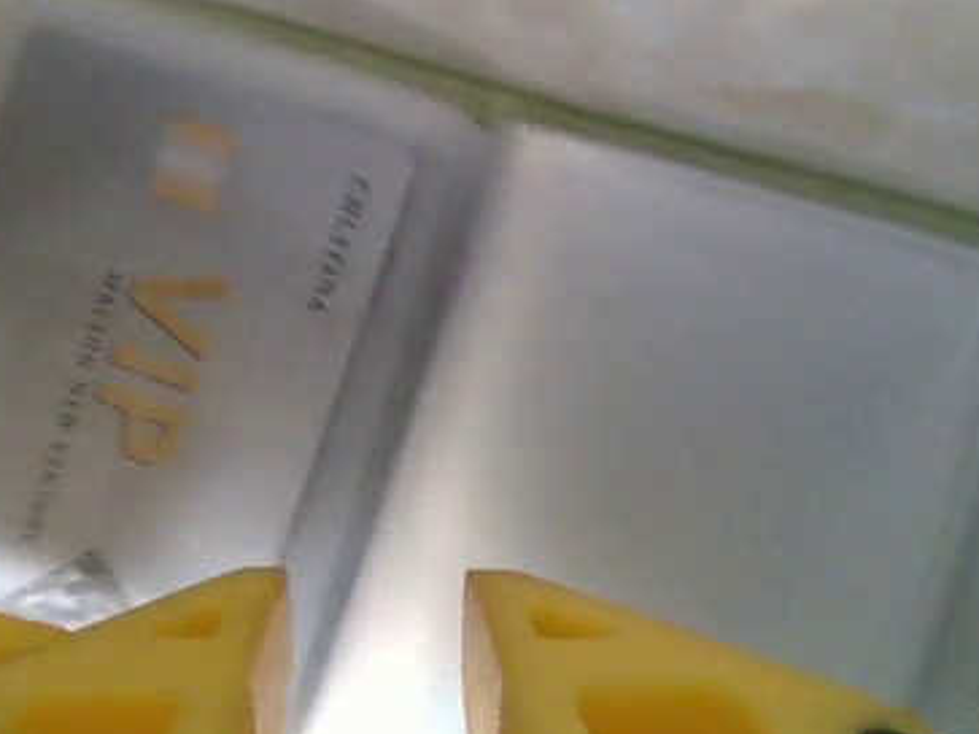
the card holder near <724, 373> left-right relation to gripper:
right
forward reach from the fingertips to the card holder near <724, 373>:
1.5 in
